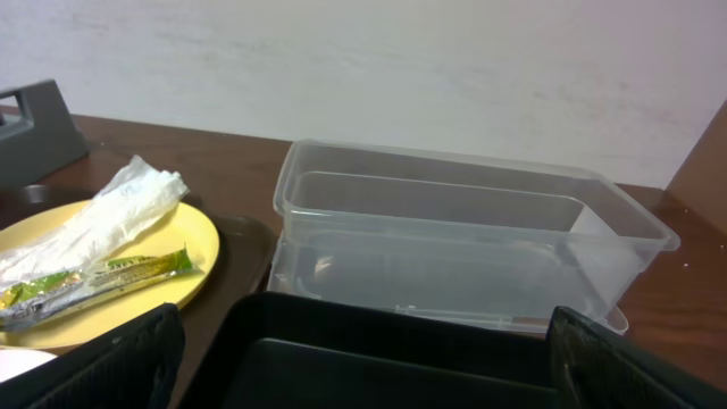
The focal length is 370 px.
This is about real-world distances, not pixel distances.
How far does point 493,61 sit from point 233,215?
1.394ft

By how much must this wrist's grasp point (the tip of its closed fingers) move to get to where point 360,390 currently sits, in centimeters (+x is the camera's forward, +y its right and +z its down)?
(15.7, 0.0, 9.4)

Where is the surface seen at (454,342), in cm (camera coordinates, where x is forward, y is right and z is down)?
(26.8, 6.9, 10.2)

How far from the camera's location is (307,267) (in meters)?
0.295

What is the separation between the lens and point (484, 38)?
0.524m

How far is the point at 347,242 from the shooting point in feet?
0.890

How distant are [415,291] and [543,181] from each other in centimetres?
19.1

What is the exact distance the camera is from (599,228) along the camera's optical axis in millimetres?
363

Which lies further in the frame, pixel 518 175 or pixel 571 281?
pixel 518 175

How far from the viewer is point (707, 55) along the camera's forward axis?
528mm

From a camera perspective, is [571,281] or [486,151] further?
[486,151]

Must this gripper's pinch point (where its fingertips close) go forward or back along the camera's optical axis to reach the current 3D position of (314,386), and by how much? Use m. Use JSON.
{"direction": "forward", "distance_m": 0.155}

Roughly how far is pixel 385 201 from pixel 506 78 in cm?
31.2

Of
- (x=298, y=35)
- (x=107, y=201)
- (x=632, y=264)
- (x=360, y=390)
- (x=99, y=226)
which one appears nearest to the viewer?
(x=360, y=390)

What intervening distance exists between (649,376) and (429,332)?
216 millimetres

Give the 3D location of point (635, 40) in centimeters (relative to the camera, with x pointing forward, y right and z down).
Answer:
(52.0, 39.3, -23.2)

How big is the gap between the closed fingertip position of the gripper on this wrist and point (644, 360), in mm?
59

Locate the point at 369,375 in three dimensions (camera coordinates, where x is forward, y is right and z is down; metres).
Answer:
(0.262, 0.007, 0.123)

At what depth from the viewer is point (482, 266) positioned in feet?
0.949

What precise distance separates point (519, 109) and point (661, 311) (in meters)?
0.336

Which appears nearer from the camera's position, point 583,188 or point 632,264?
point 632,264

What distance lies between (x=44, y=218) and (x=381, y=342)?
320 mm

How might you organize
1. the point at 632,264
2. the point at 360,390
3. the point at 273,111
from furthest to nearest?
1. the point at 273,111
2. the point at 632,264
3. the point at 360,390

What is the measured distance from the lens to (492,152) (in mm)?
615

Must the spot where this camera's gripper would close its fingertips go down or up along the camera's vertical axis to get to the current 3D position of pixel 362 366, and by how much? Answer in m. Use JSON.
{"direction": "down", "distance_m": 0.084}

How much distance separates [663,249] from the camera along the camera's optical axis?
27.5 cm

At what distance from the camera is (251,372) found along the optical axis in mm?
253
